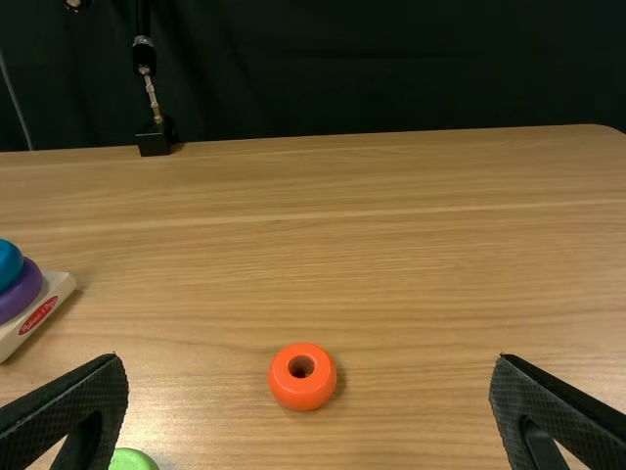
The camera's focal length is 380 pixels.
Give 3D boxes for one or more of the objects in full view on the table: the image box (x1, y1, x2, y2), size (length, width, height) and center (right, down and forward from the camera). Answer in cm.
1. orange ring: [268, 343, 336, 411], [4.1, 4.0, 2.1], [-0.7, 9.4, 24.3] cm

